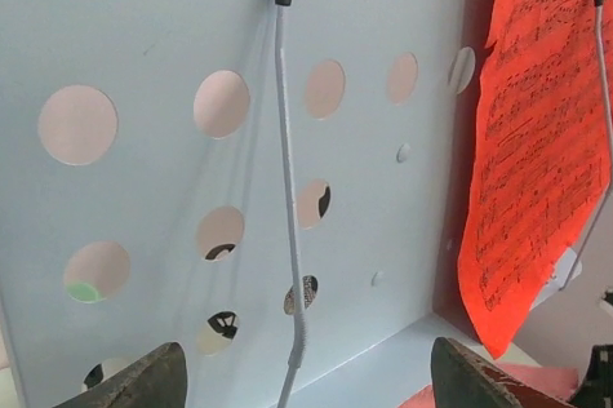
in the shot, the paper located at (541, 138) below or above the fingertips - Above
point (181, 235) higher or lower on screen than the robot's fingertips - Higher
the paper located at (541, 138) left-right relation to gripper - Right
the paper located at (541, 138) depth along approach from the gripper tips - 18.9 centimeters
